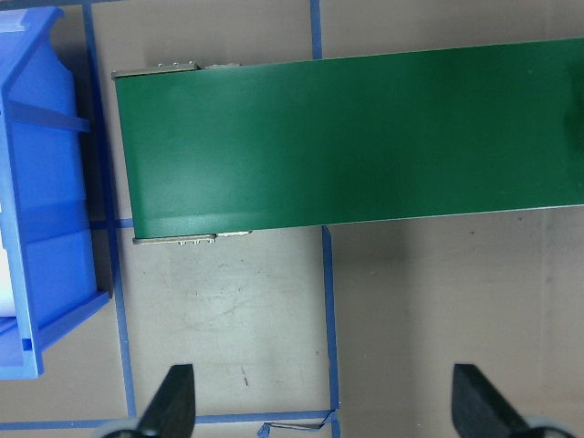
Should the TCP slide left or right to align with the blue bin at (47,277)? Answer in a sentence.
From the hand's current position, the blue bin at (47,277) is to the left.
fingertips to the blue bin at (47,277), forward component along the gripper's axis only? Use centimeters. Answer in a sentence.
The approach-axis offset between the TCP and the blue bin at (47,277) is 21.9 cm.
